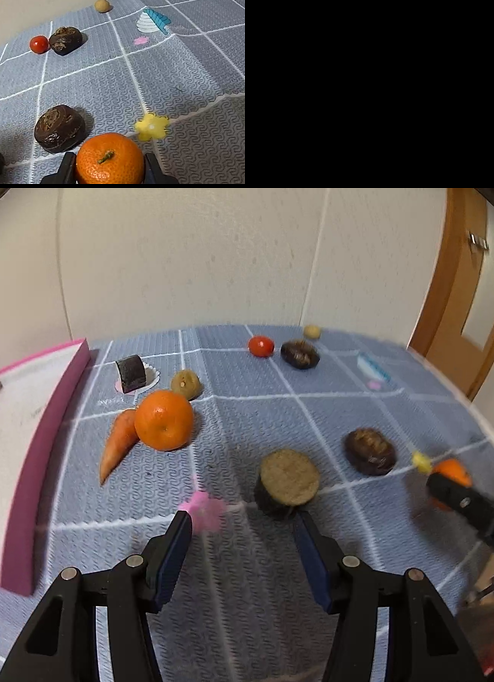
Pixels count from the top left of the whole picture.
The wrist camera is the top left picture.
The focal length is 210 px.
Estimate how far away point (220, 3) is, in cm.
26.9
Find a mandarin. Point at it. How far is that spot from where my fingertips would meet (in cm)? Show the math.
Where the fingertips would meet: at (110, 160), depth ≈ 12.9 cm
Mandarin: at (109, 167), depth ≈ 9.8 cm
Forward = object depth - fingertip depth = 9.8 - 12.9 = -3.1 cm
Right of the fingertips ≈ -0.1 cm
Down from the fingertips ≈ -0.5 cm
Straight-line distance = √(forward² + right² + down²) = √((-3.1)² + (-0.1)² + (-0.5)²) = 3.1 cm
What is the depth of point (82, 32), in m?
0.305
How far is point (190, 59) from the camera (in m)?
0.197
